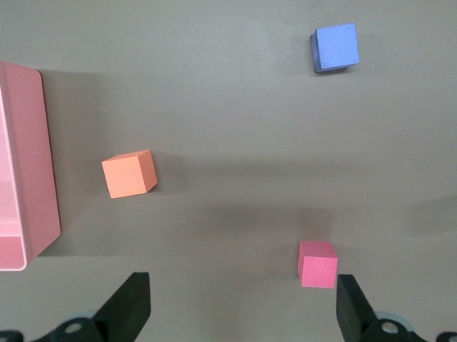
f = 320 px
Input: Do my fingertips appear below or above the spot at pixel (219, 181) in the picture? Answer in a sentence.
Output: In the picture, the fingertips are below the spot at pixel (219, 181).
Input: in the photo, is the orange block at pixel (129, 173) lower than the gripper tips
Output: No.
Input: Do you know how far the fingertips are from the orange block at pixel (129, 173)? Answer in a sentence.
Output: The distance separating the orange block at pixel (129, 173) from the fingertips is 400 mm.
